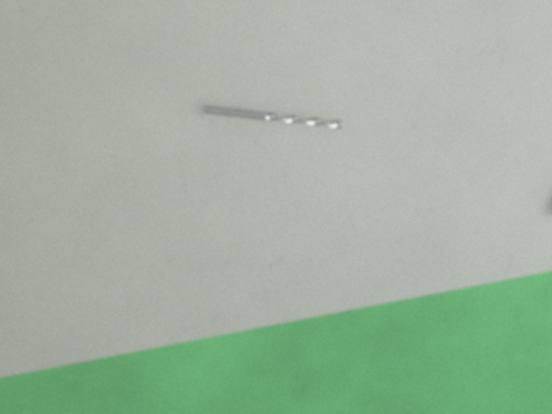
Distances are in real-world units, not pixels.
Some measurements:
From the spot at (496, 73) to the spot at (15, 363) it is 0.244 metres.
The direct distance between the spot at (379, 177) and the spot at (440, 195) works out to 0.027 metres.
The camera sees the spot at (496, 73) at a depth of 0.342 metres.
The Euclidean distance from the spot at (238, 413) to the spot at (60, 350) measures 0.088 metres.
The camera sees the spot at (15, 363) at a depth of 0.385 metres.
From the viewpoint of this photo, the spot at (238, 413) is 0.399 metres away.
